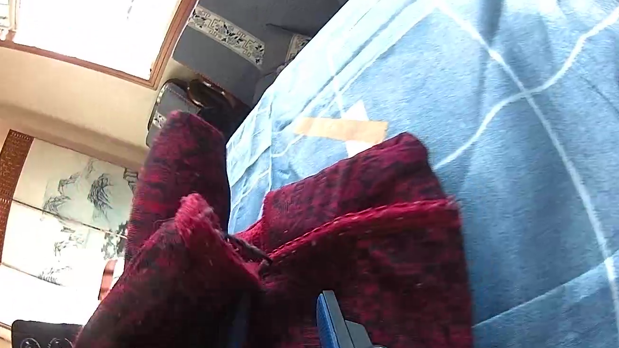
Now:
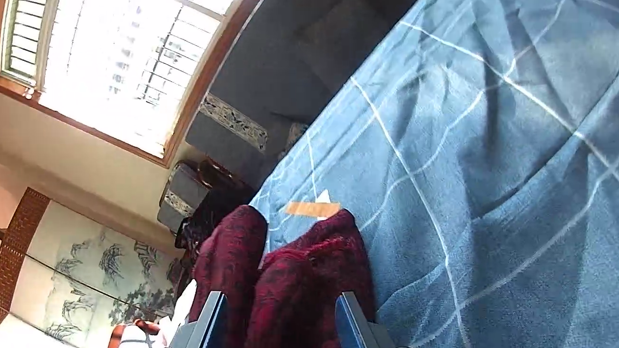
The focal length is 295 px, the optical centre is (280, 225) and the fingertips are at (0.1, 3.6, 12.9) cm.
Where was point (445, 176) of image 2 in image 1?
[591, 109]
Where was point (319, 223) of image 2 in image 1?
[367, 157]
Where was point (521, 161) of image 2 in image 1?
out of view
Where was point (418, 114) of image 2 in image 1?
[515, 9]
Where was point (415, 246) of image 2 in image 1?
[552, 225]
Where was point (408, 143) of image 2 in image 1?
[509, 44]
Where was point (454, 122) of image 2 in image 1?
[591, 32]
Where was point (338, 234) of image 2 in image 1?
[409, 182]
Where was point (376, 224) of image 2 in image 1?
[465, 166]
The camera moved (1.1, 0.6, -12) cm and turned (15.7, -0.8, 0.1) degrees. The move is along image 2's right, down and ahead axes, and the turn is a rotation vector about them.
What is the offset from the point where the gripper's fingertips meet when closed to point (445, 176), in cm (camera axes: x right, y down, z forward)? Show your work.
Match in image 1: (591, 109)
Lens distortion: too large to triangulate
Depth by eye ≈ 18.9 cm
Right of the camera ≈ 12.0 cm
Down from the camera ≈ -3.6 cm
From the fingertips = (right, down, depth) - fingertips = (12.0, -3.6, 18.9) - (0.1, 3.6, 12.9) = (11.9, -7.2, 6.0) cm
Between the fingers? no
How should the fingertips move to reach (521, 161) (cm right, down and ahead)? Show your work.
Match in image 1: out of view, so can't triangulate
Depth by eye ≈ 13.0 cm
Right of the camera ≈ 14.5 cm
Down from the camera ≈ -3.9 cm
From the fingertips = (right, down, depth) - fingertips = (14.5, -3.9, 13.0) - (0.1, 3.6, 12.9) = (14.4, -7.5, 0.1) cm
Between the fingers? no
